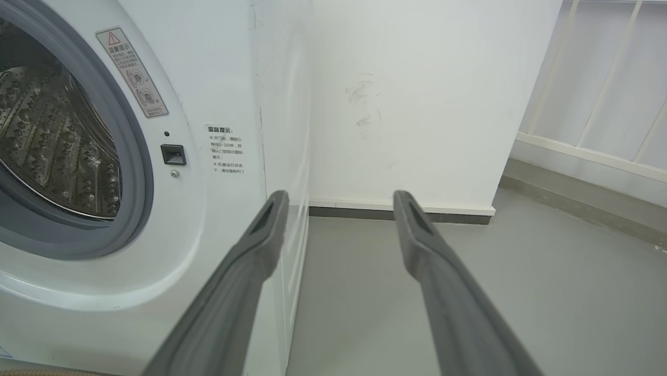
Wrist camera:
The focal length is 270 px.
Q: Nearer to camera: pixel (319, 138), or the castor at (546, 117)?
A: Can't see any castor.
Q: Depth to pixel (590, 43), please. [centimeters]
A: 105.1
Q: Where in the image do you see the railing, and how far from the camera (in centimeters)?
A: (599, 99), 106.9 centimeters
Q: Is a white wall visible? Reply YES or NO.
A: YES.
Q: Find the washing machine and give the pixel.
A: (220, 73)
